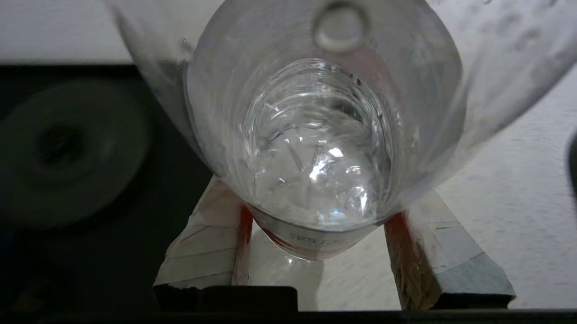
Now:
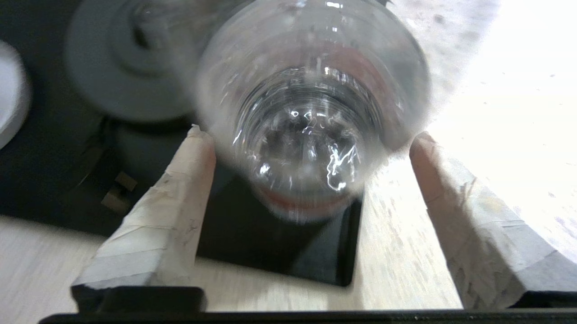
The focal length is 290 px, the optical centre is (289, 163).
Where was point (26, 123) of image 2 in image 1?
out of view
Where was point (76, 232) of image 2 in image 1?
out of view
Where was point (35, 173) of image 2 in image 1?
out of view
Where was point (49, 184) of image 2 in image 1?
out of view
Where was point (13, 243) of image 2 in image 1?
out of view
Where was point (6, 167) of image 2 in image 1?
out of view
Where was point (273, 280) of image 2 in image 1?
out of view
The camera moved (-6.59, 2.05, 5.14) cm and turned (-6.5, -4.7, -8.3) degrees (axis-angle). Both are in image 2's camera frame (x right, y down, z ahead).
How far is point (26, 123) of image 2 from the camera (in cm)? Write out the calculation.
Same point in image 1: out of view, so can't triangulate
Depth: about 21.2 cm
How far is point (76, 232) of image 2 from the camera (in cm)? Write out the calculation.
Same point in image 1: out of view, so can't triangulate
Depth: about 19.0 cm
